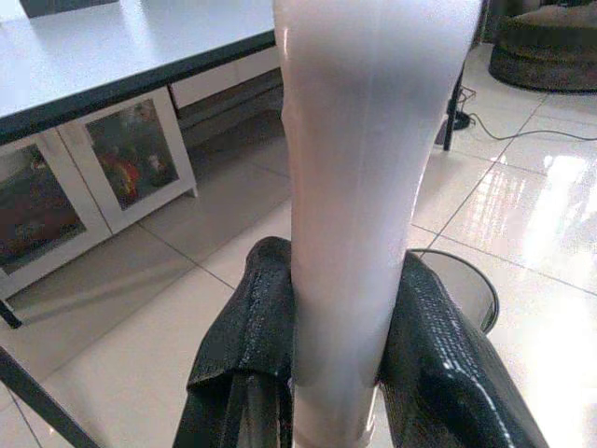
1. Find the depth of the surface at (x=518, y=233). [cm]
About 112 cm
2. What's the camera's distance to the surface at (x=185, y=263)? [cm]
About 111 cm
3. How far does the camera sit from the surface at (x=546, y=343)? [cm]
About 85 cm
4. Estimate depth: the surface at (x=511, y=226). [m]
About 1.14 m
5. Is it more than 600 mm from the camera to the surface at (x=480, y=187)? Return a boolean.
True
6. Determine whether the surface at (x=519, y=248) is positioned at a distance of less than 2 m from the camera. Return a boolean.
True
